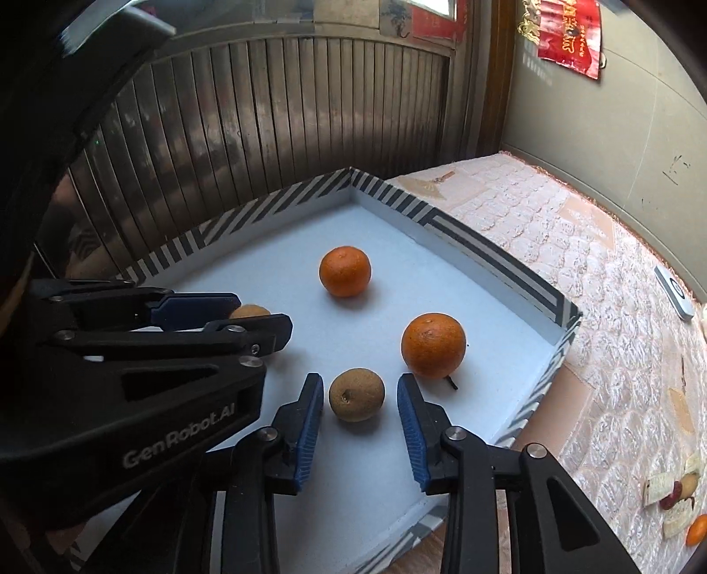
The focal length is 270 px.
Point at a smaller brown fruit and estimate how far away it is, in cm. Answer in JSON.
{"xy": [357, 393], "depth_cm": 11.1}
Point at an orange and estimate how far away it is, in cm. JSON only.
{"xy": [433, 347], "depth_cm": 11.8}
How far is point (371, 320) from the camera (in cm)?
16.1
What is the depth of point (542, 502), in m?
0.04
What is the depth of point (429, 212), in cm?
18.4
